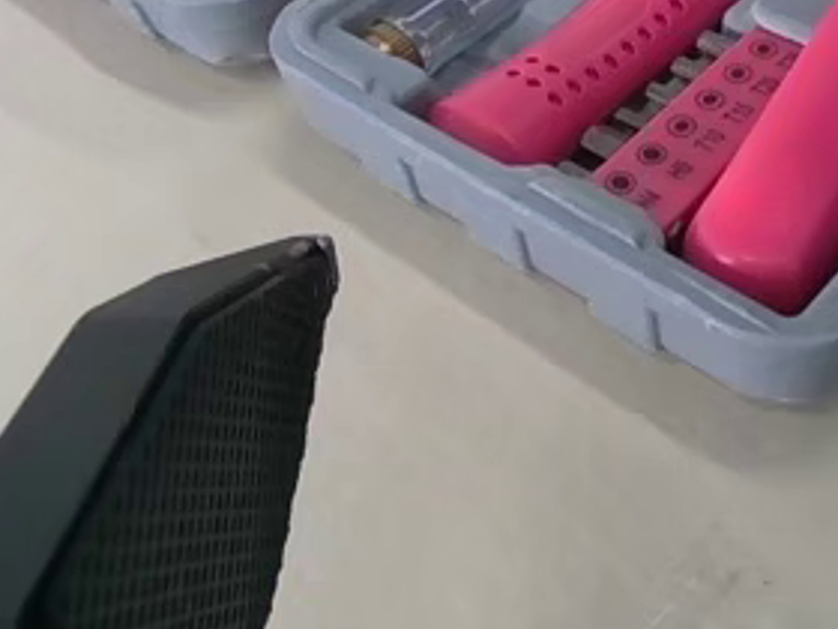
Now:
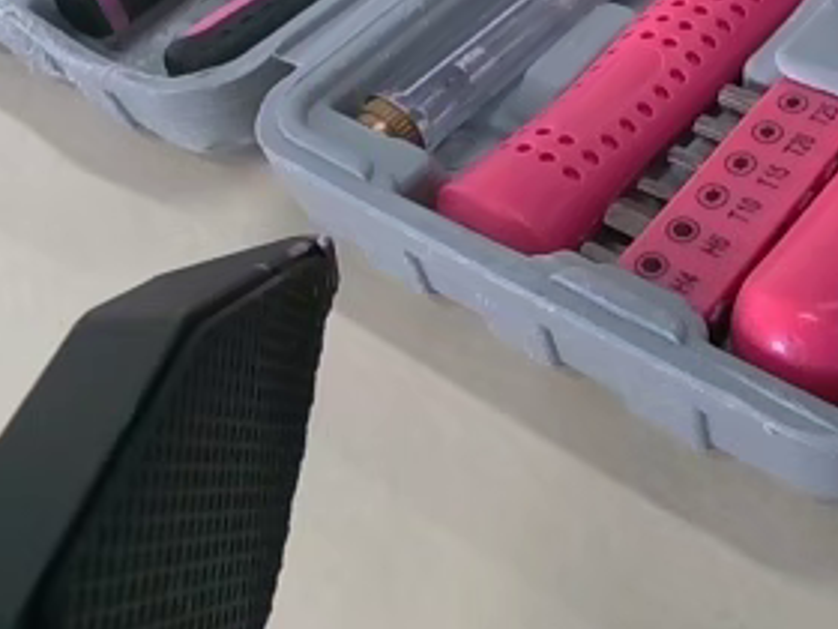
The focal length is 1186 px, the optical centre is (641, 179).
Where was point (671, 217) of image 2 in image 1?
[642, 142]
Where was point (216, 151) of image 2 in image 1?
[232, 63]
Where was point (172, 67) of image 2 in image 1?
out of view
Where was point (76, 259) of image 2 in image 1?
[96, 152]
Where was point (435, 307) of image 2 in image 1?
[422, 213]
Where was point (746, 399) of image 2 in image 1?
[692, 299]
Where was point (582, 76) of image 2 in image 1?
[572, 13]
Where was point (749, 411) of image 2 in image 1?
[694, 310]
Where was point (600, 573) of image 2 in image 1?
[551, 448]
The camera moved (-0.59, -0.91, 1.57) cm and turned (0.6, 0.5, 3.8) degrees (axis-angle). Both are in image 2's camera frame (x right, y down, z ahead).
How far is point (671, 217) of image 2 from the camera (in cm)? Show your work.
In image 1: (642, 142)
Lens distortion: small
With the camera's turn undone = (642, 142) rotated by (-0.6, -0.5, -3.8) degrees = (630, 155)
Parallax in y = 155 - 217 = -62 px
Pixels from centre = 155 - 179 = -24 px
Depth = (focal length · move down - pixels from centre · move ahead) / parallax = (1186 · (-0.91) - (-24) · 1.57) / (-62) = (-1079.26 - (-37.68)) / (-62) = -1041.58 / (-62) = 16.8 cm
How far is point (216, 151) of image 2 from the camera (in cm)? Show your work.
In image 1: (232, 63)
Lens distortion: small
With the camera's turn undone = (232, 63) rotated by (-0.6, -0.5, -3.8) degrees = (214, 103)
Parallax in y = 103 - 151 = -48 px
Pixels from centre = 103 - 179 = -76 px
Depth = (focal length · move down - pixels from centre · move ahead) / parallax = (1186 · (-0.91) - (-76) · 1.57) / (-48) = (-1079.26 - (-119.32)) / (-48) = -959.94 / (-48) = 20.0 cm
